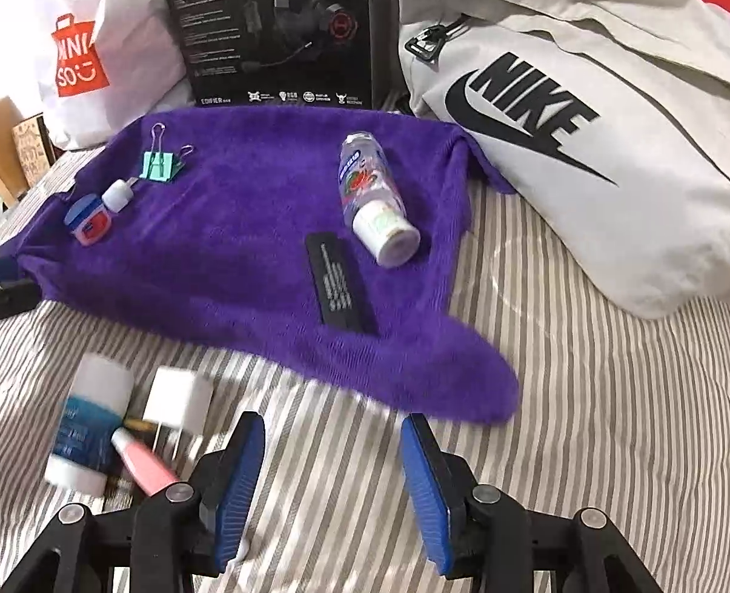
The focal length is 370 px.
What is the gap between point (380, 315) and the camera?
0.20 meters

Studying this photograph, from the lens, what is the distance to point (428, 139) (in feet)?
0.88

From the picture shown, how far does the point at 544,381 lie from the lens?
0.18m

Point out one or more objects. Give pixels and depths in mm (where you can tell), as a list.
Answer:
- clear bottle [374,194]
- purple towel [229,254]: 233 mm
- bed [598,430]: 166 mm
- black bar [339,289]: 200 mm

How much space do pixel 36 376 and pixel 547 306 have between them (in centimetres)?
35.3

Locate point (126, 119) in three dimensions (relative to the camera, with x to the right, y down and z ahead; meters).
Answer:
(-0.268, -0.214, 0.333)

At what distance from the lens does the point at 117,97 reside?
30.1cm

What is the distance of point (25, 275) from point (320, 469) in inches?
11.01

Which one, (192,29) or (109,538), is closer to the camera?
(109,538)

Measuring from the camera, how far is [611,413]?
17.2 centimetres

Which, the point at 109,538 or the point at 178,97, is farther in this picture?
the point at 178,97

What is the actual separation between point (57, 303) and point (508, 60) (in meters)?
0.38

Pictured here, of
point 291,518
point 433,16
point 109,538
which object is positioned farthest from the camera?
point 433,16

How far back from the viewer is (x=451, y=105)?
257mm

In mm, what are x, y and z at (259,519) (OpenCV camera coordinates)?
(-47, 102, 145)

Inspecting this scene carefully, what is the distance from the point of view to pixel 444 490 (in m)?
0.08

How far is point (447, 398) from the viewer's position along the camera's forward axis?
0.543 feet

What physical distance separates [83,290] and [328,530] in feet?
0.68
